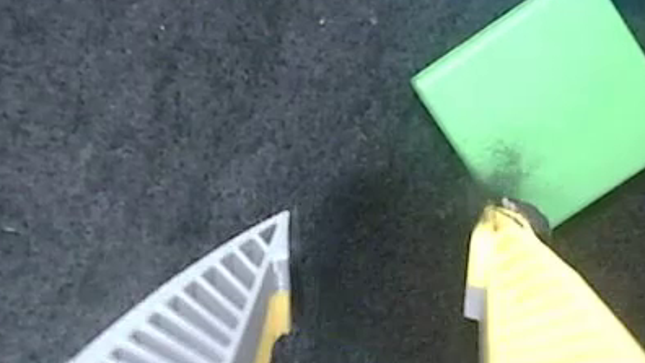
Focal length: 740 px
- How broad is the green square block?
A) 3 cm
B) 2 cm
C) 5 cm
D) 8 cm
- A
